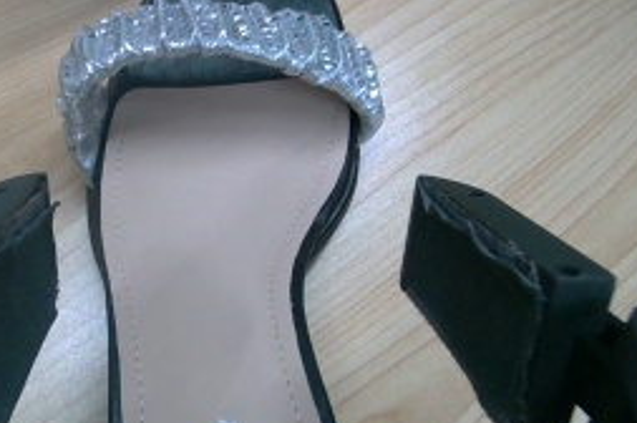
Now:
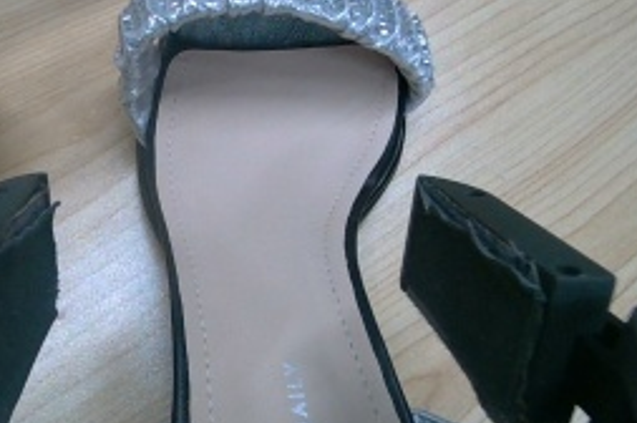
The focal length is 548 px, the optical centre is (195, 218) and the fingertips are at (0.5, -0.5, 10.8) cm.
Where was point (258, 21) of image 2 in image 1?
[200, 60]
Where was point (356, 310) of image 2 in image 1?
[298, 358]
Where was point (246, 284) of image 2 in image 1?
[186, 334]
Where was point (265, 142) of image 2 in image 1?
[213, 180]
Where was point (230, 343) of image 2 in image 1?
[167, 397]
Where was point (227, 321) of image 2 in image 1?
[165, 374]
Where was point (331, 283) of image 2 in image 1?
[274, 329]
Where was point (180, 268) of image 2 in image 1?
[119, 319]
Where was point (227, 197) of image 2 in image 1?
[173, 240]
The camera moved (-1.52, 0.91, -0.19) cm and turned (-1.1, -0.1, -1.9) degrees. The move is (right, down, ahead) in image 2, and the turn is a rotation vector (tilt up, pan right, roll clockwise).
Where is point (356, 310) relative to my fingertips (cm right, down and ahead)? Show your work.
In image 1: (298, 358)
Lens distortion: small
Corrected for the turn = (298, 358) rotated by (1.1, 0.1, 1.9) degrees = (294, 350)
Shift in x = 294 - 356 = -62 px
Pixels from centre = 294 - 195 = 99 px
Depth = (focal length * move right - pixels from centre * move ahead) / shift = (548 * (-1.52) - 99 * (-0.19)) / (-62) = (-832.96 - (-18.81)) / (-62) = -814.15 / (-62) = 13.1 cm
Right of the camera = (x - centre x) * depth / focal length = (356 - 195) * 13.1 / 548 = 3.8 cm
Down from the camera = (y - centre y) * depth / focal length = (310 - 218) * 13.1 / 548 = 2.2 cm
From the fingertips = (right, down, depth) - fingertips = (3.8, 2.2, 13.1) - (0.5, -0.5, 10.8) = (3.3, 2.7, 2.3) cm
Would closing now pinch that exact spot? no
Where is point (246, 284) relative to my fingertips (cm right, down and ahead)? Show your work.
In image 1: (186, 334)
Lens distortion: small
Corrected for the turn = (186, 334) rotated by (1.1, 0.1, 1.9) degrees = (183, 323)
Shift in x = 183 - 246 = -63 px
Pixels from centre = 183 - 195 = -12 px
Depth = (focal length * move right - pixels from centre * move ahead) / shift = (548 * (-1.52) - (-12) * (-0.19)) / (-63) = (-832.96 - 2.28) / (-63) = -835.24 / (-63) = 13.3 cm
Right of the camera = (x - centre x) * depth / focal length = (246 - 195) * 13.3 / 548 = 1.2 cm
Down from the camera = (y - centre y) * depth / focal length = (284 - 218) * 13.3 / 548 = 1.6 cm
From the fingertips = (right, down, depth) - fingertips = (1.2, 1.6, 13.3) - (0.5, -0.5, 10.8) = (0.7, 2.1, 2.5) cm
Would closing now pinch that exact spot? no
